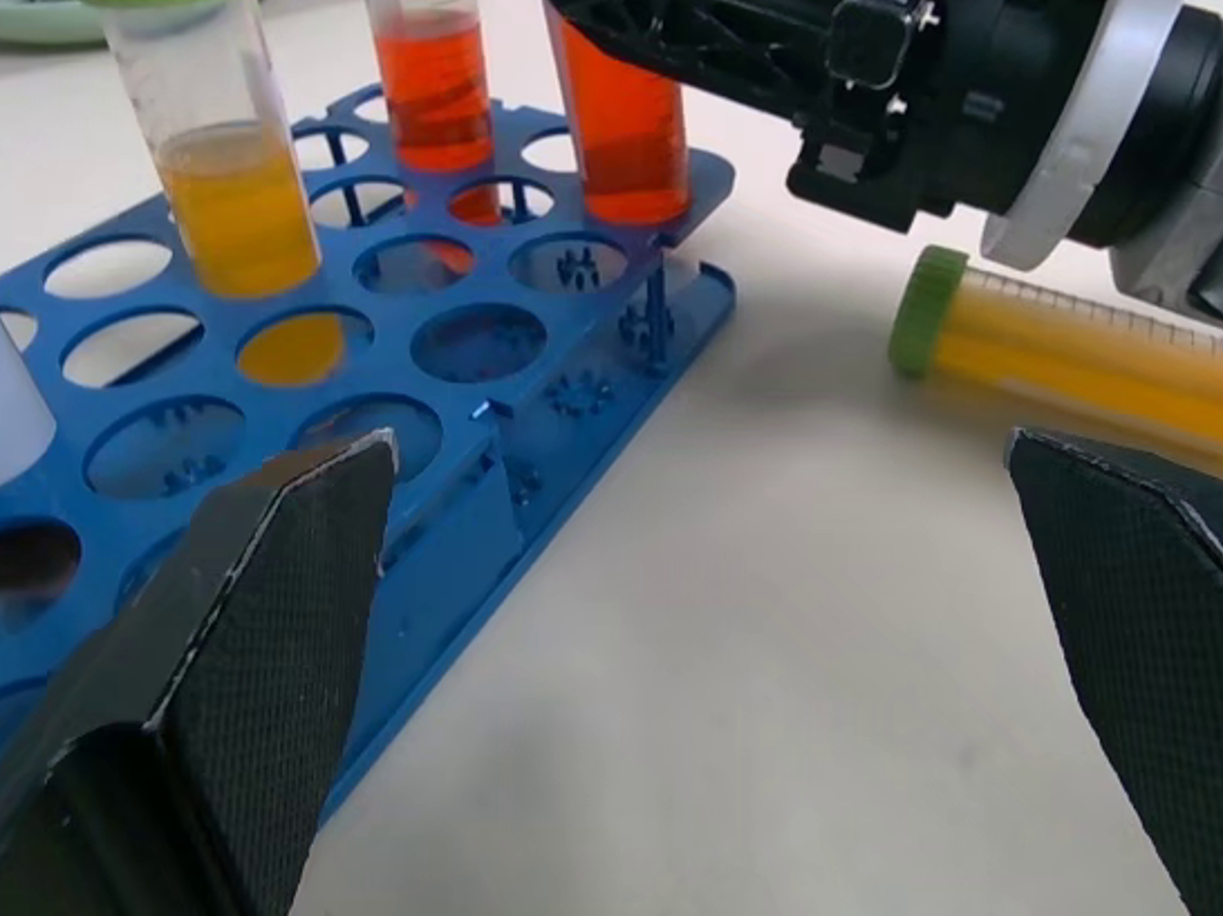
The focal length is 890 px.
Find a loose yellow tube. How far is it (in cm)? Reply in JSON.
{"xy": [1116, 366], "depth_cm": 21.4}
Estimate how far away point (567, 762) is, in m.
0.158
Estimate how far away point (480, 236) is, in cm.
21.5
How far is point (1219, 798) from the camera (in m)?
0.067
